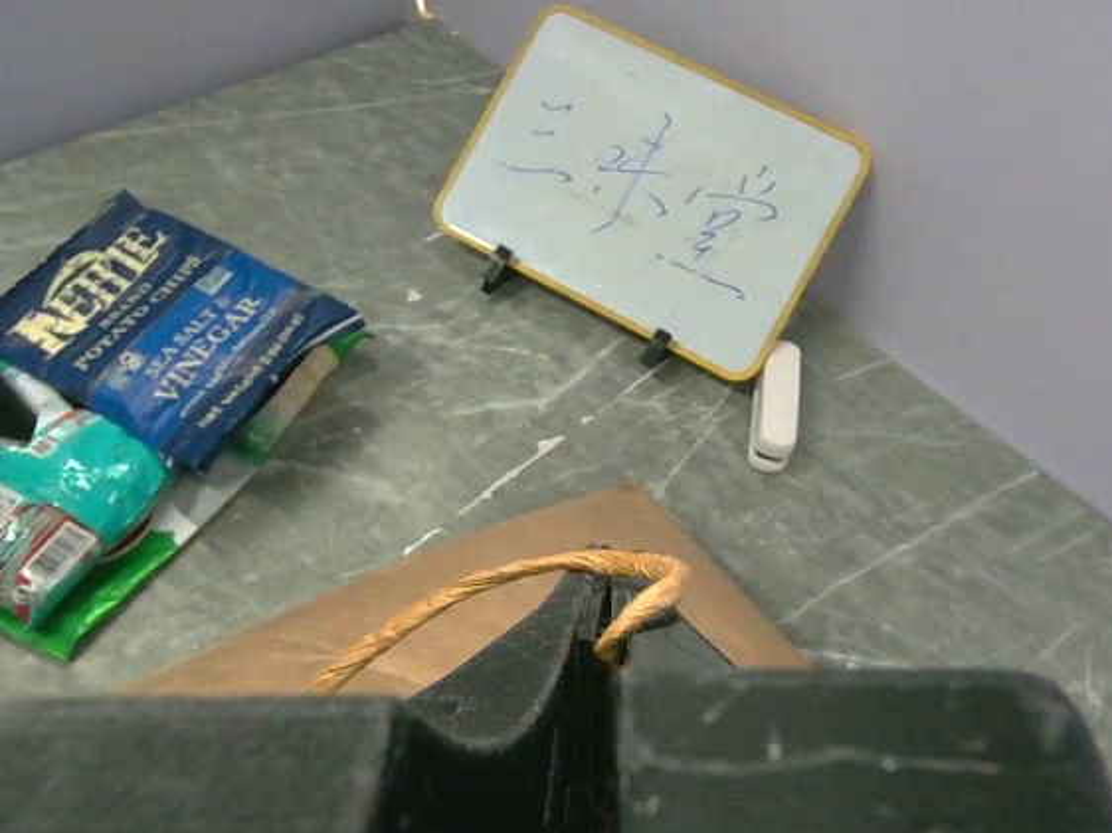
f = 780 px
<question>For an arm entering from the left edge of the camera's view, which of the blue packet at (169,327) or the small white block at (778,408) is first in line?</question>
<answer>the blue packet</answer>
<question>If the blue packet at (169,327) drifted to the right in the image and the small white block at (778,408) didn't move, would the two get closer horizontally?</question>
<answer>yes</answer>
